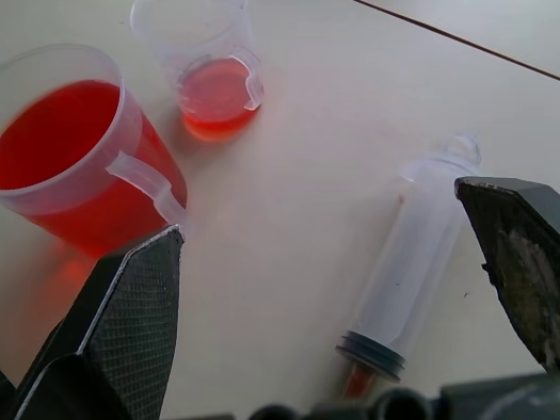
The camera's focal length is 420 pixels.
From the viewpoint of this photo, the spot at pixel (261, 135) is 28.9 cm away.
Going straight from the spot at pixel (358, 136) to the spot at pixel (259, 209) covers 8.4 cm.
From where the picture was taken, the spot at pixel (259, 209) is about 26.3 cm away.
